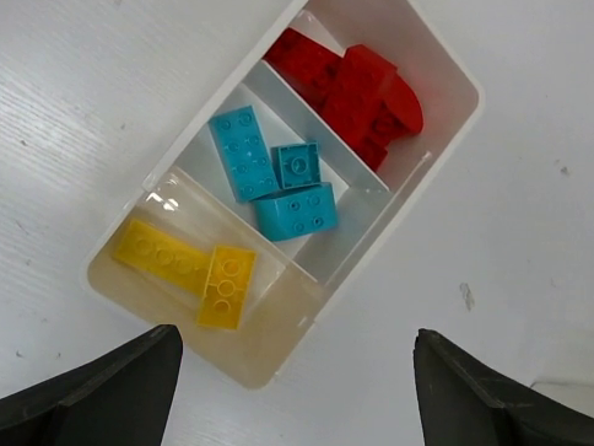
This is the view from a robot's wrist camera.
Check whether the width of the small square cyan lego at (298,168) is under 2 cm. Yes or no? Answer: No.
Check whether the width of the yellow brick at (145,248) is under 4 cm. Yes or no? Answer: Yes.
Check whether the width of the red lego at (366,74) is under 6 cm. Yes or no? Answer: Yes.
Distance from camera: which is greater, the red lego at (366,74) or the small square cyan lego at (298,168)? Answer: The small square cyan lego.
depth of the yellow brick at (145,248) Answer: 0.35 m.
